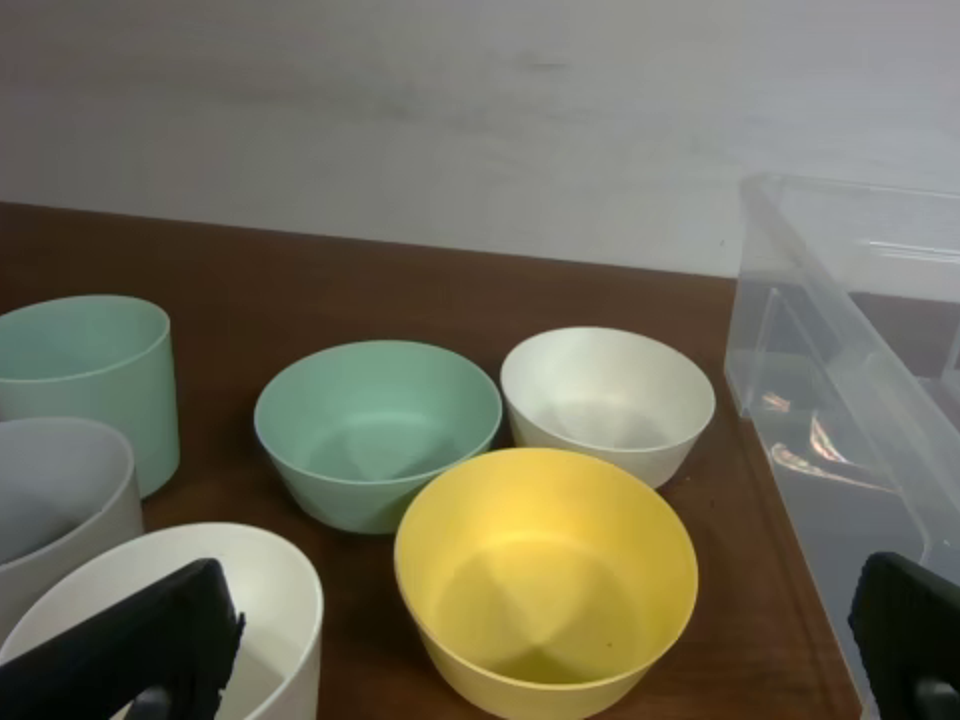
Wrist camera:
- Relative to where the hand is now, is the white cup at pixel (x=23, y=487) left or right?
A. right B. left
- B.
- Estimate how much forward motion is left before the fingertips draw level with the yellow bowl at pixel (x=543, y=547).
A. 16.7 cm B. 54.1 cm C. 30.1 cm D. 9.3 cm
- A.
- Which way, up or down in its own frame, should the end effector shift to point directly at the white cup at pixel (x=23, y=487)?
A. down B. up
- A.
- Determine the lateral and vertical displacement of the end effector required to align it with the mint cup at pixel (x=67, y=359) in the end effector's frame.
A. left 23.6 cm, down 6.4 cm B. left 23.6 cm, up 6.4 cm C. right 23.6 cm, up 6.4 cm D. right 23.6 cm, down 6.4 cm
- A.
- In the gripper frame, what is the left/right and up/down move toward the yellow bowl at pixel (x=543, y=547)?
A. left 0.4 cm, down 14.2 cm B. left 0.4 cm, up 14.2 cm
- A.
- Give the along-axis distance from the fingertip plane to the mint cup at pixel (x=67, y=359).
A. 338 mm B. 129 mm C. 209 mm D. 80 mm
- C.
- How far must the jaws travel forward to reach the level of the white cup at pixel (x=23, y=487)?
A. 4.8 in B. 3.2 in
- A.
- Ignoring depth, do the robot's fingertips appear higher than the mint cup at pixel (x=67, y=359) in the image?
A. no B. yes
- A.
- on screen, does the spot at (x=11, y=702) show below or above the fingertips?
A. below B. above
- A.
